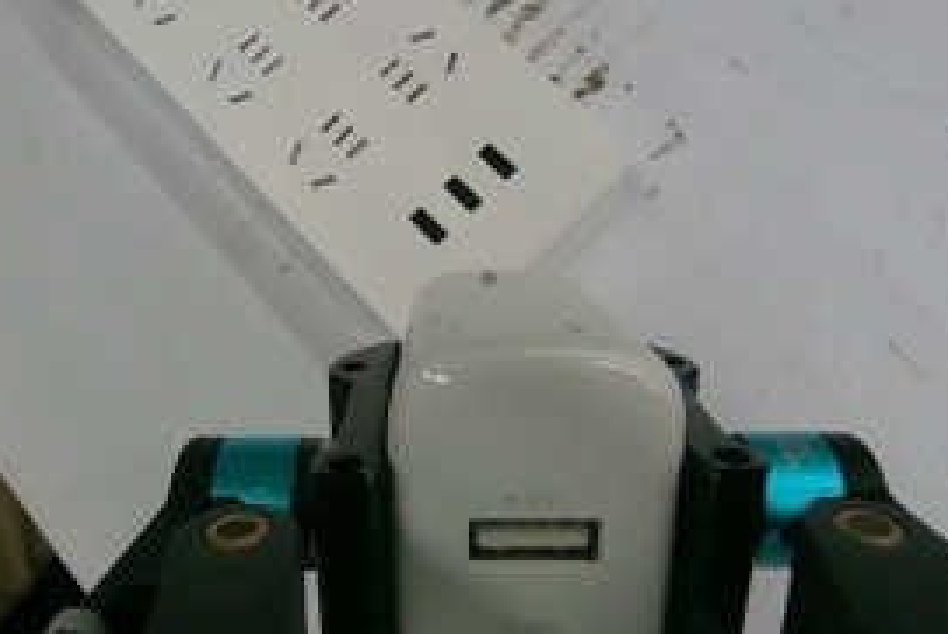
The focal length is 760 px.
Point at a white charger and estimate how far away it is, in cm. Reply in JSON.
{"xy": [536, 404], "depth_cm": 7.5}
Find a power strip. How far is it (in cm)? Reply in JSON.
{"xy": [435, 166], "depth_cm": 22.7}
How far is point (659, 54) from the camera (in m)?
0.253
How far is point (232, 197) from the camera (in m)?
0.267
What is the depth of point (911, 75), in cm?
23.9
